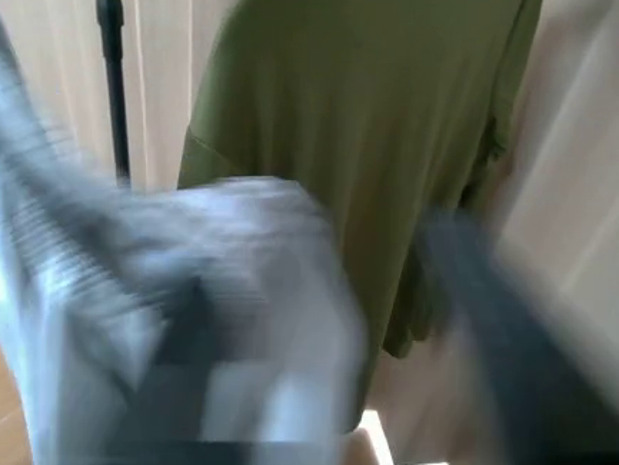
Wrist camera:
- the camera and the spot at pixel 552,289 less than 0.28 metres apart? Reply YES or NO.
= NO
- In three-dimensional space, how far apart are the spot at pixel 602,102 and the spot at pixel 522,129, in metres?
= 0.09
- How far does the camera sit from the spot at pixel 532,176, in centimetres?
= 59
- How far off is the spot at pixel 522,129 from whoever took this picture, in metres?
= 0.57
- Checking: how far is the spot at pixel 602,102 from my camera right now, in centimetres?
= 51
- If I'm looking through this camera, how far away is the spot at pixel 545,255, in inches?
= 25
